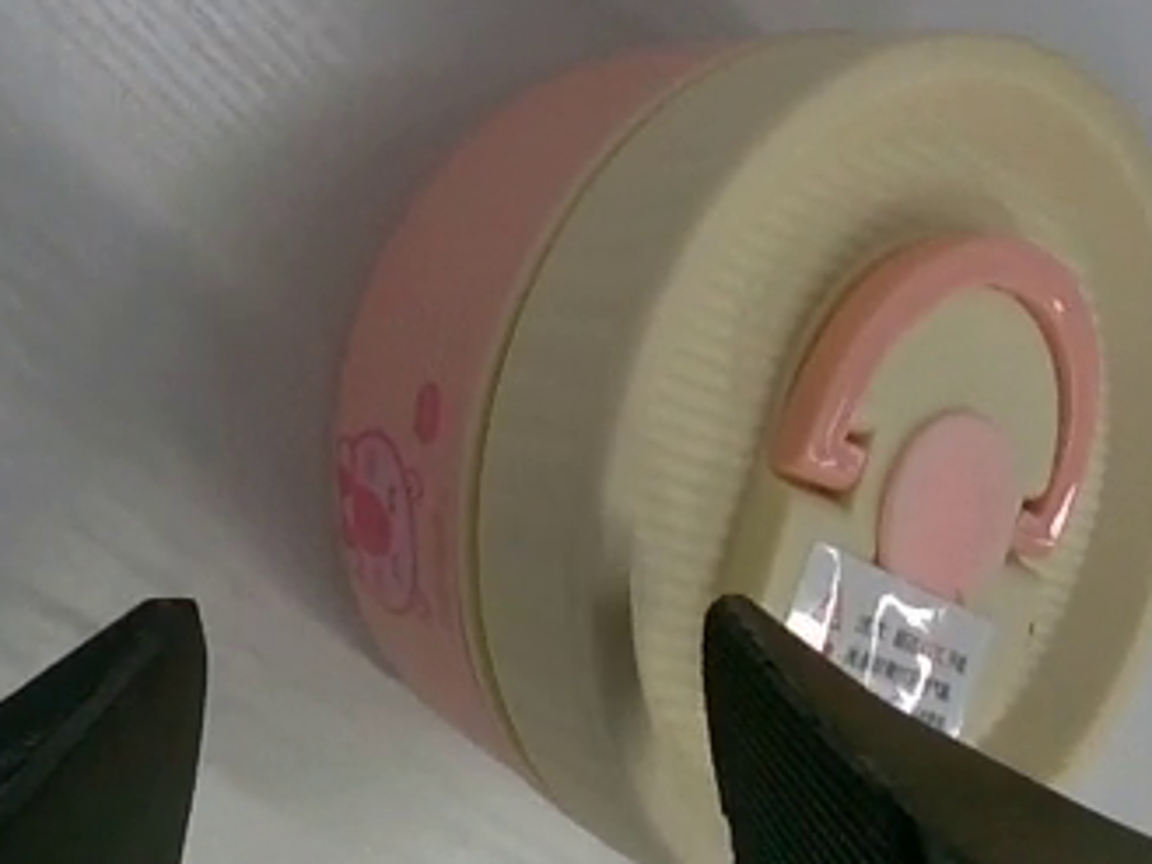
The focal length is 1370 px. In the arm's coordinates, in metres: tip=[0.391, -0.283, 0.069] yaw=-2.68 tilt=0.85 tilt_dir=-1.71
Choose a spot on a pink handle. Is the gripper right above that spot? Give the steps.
Pink handle: at (817, 452)
Spot straight below the gripper: (249, 532)
Error right in the picture ≈ 0.044 m
Error up in the picture ≈ 0.017 m
Picture right, in the arm's axes = (cos(yaw), sin(yaw)) = (cos(-2.68), sin(-2.68)) = (-0.895, -0.445)
Picture up, in the arm's axes = (-sin(yaw), cos(yaw)) = (0.445, -0.895)
Move = error right × picture right + error up × picture up = 0.044 × (-0.895, -0.445) + 0.017 × (0.445, -0.895) = (-0.032, -0.035) m
Target = tip + move = (0.391, -0.283) + (-0.032, -0.035) = (0.359, -0.318) m
Length of the move = √((-0.032)² + (-0.035)²) = 0.047 m
Lined up (within 0.02 m)? 0.047 ≥ 0.02, so no
